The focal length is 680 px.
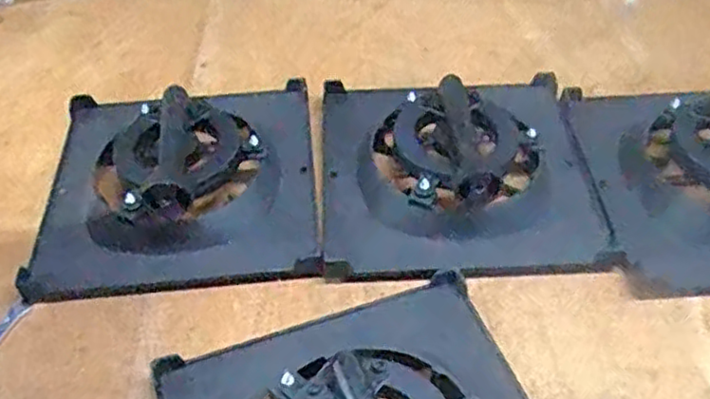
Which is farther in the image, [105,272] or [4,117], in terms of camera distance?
[4,117]

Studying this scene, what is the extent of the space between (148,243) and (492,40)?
56.6 centimetres

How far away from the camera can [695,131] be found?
29.30 inches

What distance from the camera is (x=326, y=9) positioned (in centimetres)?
105.7

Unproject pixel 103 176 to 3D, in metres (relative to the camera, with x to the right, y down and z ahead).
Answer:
(-0.285, -0.026, 0.771)

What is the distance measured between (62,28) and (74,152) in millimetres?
295

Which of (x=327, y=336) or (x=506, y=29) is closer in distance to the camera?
(x=327, y=336)

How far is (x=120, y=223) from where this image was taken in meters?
0.704

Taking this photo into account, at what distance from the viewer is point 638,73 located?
911 millimetres

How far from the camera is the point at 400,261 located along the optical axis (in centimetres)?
69.0

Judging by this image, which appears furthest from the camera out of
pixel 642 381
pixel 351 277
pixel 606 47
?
pixel 606 47

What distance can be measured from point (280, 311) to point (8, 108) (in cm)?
50.7

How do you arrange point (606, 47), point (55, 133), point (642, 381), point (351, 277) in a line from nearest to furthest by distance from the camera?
point (642, 381)
point (351, 277)
point (55, 133)
point (606, 47)

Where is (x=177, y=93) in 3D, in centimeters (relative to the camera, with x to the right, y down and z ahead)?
(-19.8, -11.8, 75.9)

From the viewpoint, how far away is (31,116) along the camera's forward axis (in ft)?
2.900

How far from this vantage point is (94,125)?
0.824m

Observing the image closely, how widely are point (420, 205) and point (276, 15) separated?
0.495 metres

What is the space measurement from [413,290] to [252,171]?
22.5cm

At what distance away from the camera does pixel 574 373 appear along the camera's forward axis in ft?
2.014

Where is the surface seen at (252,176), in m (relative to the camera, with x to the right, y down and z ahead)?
(-0.113, -0.026, 0.751)

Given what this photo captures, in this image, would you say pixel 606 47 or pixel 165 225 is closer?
pixel 165 225

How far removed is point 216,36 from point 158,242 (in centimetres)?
42.3

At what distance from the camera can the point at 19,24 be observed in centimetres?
102.9
